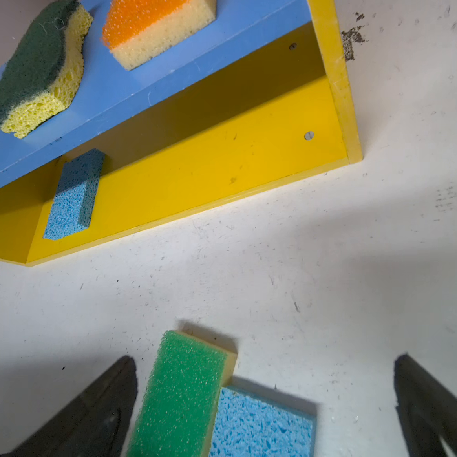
One statement says the orange sponge at (155,16) is right of the image centre; another says it is left. Which should be rejected, the second or the first?
A. the second
B. the first
B
To tap the orange sponge at (155,16) on the edge nearest to the gripper, which edge should the gripper aim for, left or right as seen by the camera?
A. left
B. right
B
Does the blue sponge at (71,210) fail to be farther from the camera than the bright green sponge at (192,371)?
A. yes
B. no
B
Would the lens need a longer focus distance for the orange sponge at (155,16) than for the blue sponge at (71,210)?
A. no
B. yes
A
Of the two ends of the x-interval covering the blue sponge at (71,210) and the bright green sponge at (192,371), which, left or right, is set by the blue sponge at (71,210)?
A. right
B. left
B
In this photo, which edge of the bright green sponge at (192,371) faces toward the blue sponge at (71,210): left or right?
A. left
B. right
A
